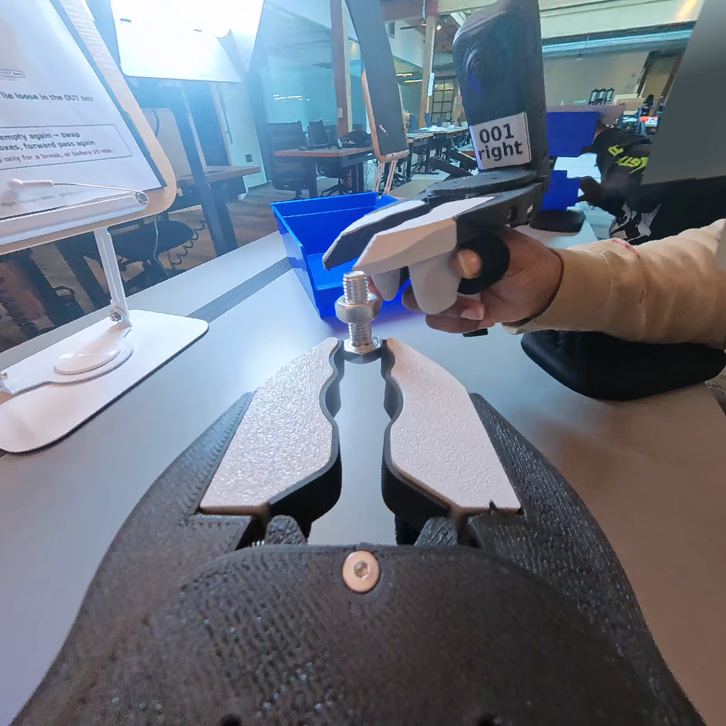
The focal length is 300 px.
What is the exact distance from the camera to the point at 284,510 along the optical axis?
65mm

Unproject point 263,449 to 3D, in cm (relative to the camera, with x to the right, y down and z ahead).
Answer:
(-2.5, 2.1, 7.6)

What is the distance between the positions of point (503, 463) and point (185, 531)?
0.229ft

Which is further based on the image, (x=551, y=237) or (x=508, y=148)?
(x=551, y=237)

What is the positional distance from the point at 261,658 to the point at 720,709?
22.8 cm

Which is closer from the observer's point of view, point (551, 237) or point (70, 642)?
point (70, 642)

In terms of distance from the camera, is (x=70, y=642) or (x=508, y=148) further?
(x=508, y=148)

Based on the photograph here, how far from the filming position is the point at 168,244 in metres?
1.932

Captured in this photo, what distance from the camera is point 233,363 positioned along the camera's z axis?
0.350m

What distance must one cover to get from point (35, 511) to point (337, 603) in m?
0.297

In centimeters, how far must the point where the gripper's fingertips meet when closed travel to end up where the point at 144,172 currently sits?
36.1

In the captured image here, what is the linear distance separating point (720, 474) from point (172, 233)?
2483 mm

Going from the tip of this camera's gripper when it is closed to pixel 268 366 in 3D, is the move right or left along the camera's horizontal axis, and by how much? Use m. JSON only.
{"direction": "left", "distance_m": 0.106}

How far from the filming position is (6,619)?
6.67 inches

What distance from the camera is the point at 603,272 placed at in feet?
0.809

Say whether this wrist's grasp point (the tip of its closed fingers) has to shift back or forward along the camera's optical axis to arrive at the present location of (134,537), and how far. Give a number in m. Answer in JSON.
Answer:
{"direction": "back", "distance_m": 0.087}

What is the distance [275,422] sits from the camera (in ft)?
0.274

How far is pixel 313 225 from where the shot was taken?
23.62 inches

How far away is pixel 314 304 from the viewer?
1.437 ft

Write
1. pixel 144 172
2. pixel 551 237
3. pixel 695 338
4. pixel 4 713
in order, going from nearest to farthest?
1. pixel 4 713
2. pixel 695 338
3. pixel 144 172
4. pixel 551 237

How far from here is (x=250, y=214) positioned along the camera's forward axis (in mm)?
4147

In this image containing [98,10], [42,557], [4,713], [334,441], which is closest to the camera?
[334,441]

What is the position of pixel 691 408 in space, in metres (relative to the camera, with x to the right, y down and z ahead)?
(0.294, 0.041, 0.273)

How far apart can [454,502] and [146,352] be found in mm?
414

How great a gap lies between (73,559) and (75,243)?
6.318 ft

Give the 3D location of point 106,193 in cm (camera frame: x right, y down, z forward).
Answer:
(-25.0, -16.5, 29.7)

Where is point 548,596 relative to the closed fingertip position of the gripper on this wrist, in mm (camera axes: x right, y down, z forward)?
(29, 45, -97)
